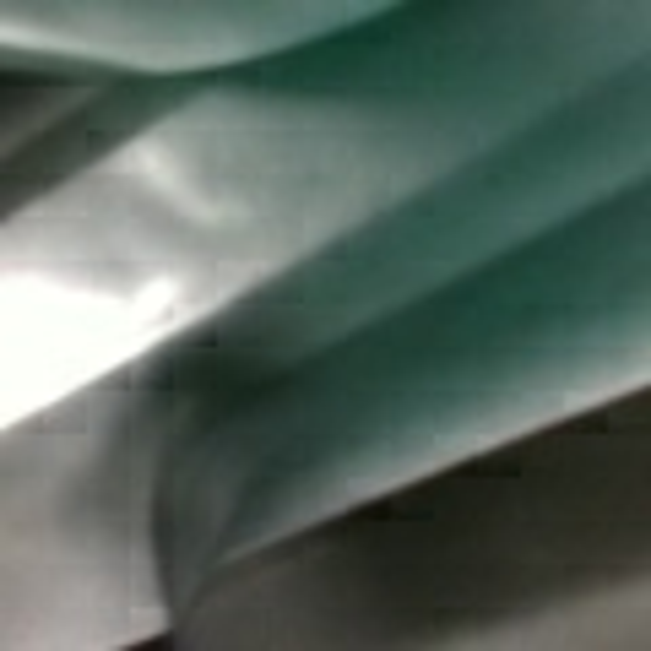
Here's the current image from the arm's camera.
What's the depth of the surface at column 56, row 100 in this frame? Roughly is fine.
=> About 8 cm.
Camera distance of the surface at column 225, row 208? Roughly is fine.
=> About 7 cm.
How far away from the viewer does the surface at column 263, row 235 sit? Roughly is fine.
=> About 7 cm.
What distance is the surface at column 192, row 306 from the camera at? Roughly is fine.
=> About 7 cm.
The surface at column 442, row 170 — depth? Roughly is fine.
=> About 6 cm.
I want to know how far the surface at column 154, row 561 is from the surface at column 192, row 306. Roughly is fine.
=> About 2 cm.
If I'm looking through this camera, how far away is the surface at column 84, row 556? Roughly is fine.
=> About 7 cm.
